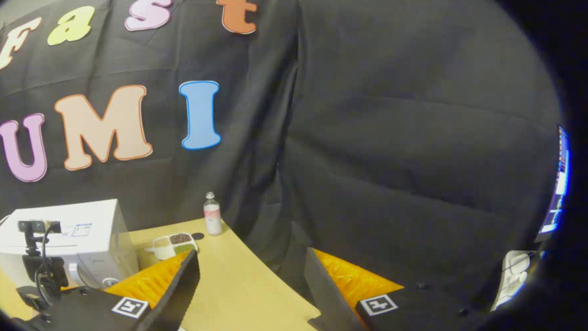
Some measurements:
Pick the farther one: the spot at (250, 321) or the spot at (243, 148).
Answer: The spot at (243, 148).
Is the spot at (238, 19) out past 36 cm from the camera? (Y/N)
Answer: Y.
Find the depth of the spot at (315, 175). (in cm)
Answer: 87.5 cm.
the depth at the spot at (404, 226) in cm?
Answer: 63.1 cm.
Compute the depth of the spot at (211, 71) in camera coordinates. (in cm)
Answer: 74.2 cm.
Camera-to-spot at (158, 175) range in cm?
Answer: 69.3 cm.
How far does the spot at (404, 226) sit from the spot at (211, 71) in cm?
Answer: 98.7 cm.
